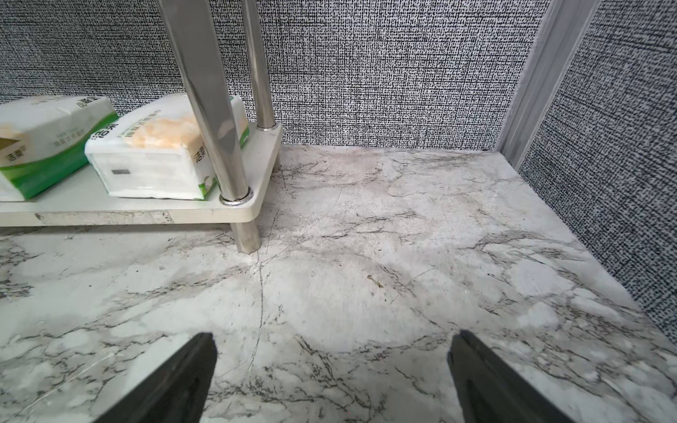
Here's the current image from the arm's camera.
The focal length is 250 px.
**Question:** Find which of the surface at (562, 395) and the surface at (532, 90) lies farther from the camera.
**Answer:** the surface at (532, 90)

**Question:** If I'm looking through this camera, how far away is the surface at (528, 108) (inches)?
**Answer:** 16.5 inches

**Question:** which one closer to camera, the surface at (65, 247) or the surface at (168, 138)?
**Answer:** the surface at (168, 138)

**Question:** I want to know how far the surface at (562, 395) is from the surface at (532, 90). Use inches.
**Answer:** 16.3 inches

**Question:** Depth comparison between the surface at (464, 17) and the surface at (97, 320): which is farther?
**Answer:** the surface at (464, 17)

